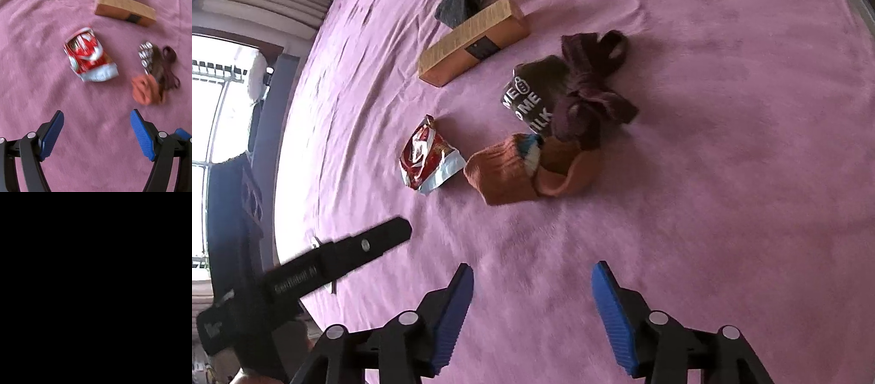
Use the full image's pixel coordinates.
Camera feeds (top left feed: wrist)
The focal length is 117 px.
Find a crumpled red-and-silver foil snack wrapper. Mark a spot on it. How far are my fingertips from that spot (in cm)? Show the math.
Where the fingertips would meet: pixel (96, 112), depth ≈ 13.1 cm
Crumpled red-and-silver foil snack wrapper: pixel (90, 57), depth ≈ 16.0 cm
Forward = object depth - fingertip depth = 16.0 - 13.1 = 2.9 cm
Right of the fingertips ≈ -0.9 cm
Down from the fingertips ≈ -7.0 cm
Straight-line distance = sqrt(forward^2 + right^2 + down^2) = sqrt(2.9^2 + (-0.9)^2 + (-7.0)^2) = 7.6 cm
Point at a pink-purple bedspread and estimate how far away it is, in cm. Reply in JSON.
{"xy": [11, 62], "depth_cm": 14.8}
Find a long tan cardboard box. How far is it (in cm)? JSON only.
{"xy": [124, 10], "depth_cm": 17.4}
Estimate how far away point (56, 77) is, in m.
0.169
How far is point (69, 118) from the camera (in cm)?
17.1
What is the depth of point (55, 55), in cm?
17.0
